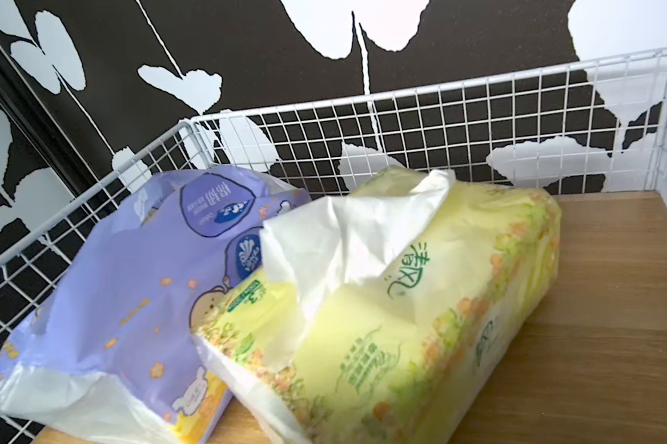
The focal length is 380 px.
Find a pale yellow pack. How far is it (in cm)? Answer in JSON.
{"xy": [393, 329], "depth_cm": 11.4}
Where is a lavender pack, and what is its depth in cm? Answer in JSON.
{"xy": [124, 306], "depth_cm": 13.7}
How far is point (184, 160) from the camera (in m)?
0.500
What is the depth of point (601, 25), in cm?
25.5
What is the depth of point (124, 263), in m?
0.152
